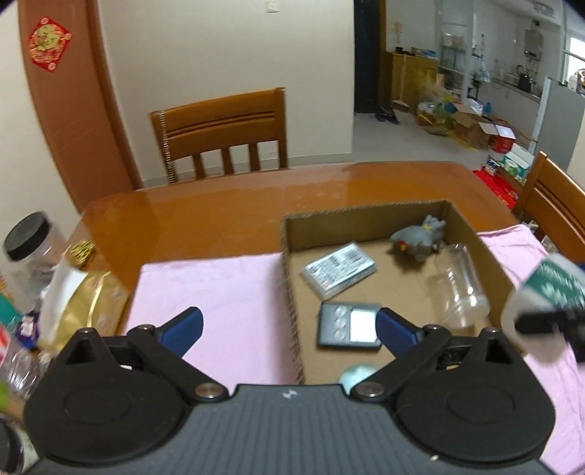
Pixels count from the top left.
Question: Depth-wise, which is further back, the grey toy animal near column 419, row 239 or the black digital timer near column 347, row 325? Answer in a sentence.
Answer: It would be the grey toy animal.

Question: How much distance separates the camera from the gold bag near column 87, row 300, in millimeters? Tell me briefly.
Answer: Estimated at 268 millimeters.

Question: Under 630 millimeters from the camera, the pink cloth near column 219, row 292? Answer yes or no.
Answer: Yes.

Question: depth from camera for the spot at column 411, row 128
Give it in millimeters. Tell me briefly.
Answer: Roughly 2798 millimeters.

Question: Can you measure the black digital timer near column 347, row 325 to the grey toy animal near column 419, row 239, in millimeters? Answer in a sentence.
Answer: I'd say 145 millimeters.

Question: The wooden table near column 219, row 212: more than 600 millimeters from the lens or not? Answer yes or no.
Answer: No.

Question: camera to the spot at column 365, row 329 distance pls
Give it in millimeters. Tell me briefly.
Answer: Around 268 millimeters.

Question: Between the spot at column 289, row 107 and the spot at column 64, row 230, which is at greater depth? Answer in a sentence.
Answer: My answer is the spot at column 289, row 107.

